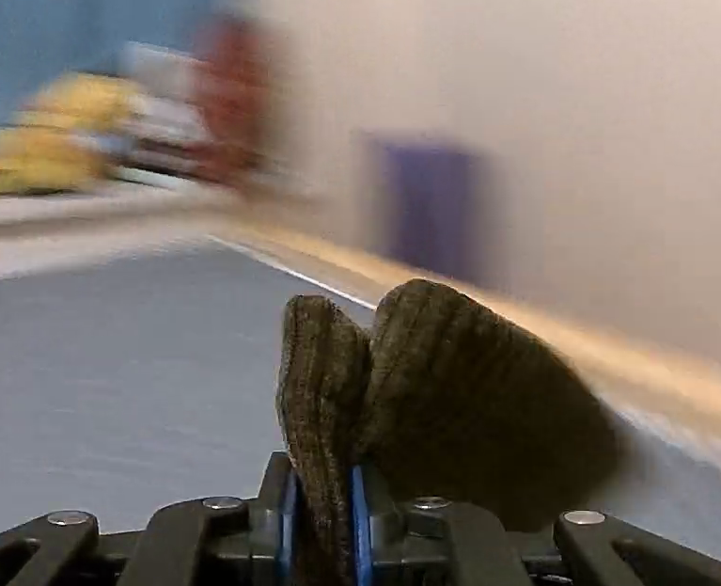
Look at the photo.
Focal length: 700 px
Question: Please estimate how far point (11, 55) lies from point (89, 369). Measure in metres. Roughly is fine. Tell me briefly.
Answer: A string stretched from point (11, 55) to point (89, 369) would measure 1.44 metres.

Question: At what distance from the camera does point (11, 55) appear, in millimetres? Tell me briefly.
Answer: Point (11, 55) is at a depth of 1817 millimetres.

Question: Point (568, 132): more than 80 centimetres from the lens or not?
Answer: yes

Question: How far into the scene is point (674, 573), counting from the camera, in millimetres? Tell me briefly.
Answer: From where the picture was taken, point (674, 573) is about 77 millimetres away.

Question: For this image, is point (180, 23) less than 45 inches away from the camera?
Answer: no

